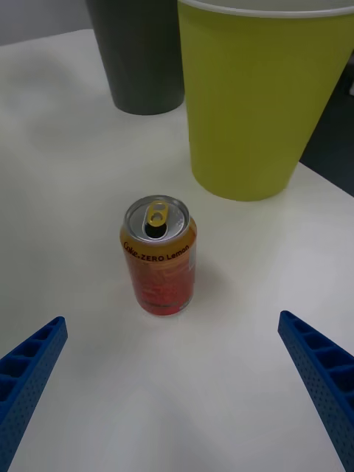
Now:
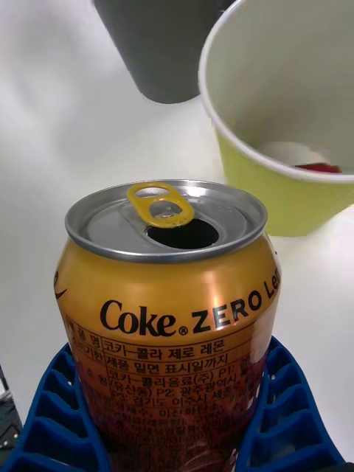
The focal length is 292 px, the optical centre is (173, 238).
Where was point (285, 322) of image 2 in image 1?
[254, 269]
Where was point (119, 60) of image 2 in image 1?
[104, 88]
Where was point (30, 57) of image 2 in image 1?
[25, 78]
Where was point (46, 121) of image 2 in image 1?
[26, 114]
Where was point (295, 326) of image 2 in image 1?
[265, 272]
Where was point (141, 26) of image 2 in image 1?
[131, 19]
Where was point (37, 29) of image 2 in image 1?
[37, 66]
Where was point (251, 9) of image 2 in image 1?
out of view
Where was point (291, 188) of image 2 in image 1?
[256, 44]
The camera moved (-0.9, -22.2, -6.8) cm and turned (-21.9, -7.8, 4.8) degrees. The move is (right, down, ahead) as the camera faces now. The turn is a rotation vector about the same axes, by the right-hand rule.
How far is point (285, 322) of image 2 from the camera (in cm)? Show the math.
Same point in image 1: (254, 269)
Lens distortion: small
Without the rotation = (254, 269) rotated by (21.9, 7.8, -4.8) degrees = (301, 144)
Disparity in y = 144 - 322 = -178 px
Pixels from centre = 144 - 238 = -94 px
Depth = (focal length × move down - pixels from centre × move ahead) / disparity = (292 × (-22.2) - (-94) × (-6.8)) / (-178) = (-6482.4 - 639.2) / (-178) = -7121.6 / (-178) = 40.0 cm
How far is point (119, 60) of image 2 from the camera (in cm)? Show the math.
Same point in image 1: (104, 88)
Lens distortion: small
Without the rotation = (104, 88) rotated by (21.9, 7.8, -4.8) degrees = (107, -82)
Disparity in y = -82 - 60 = -142 px
Pixels from centre = -82 - 238 = -320 px
Depth = (focal length × move down - pixels from centre × move ahead) / disparity = (292 × (-22.2) - (-320) × (-6.8)) / (-142) = (-6482.4 - 2176) / (-142) = -8658.4 / (-142) = 61.0 cm
